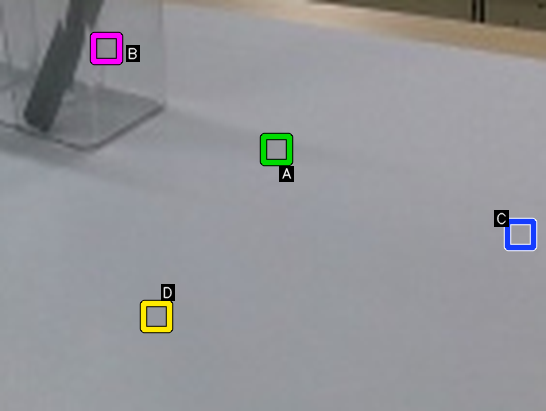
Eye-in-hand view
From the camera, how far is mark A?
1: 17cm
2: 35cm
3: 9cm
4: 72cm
2
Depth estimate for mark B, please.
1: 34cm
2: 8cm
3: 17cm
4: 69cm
1
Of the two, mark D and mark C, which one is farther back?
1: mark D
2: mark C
2
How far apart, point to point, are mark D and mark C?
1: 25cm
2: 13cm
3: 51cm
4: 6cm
2
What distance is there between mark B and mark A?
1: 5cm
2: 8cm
2
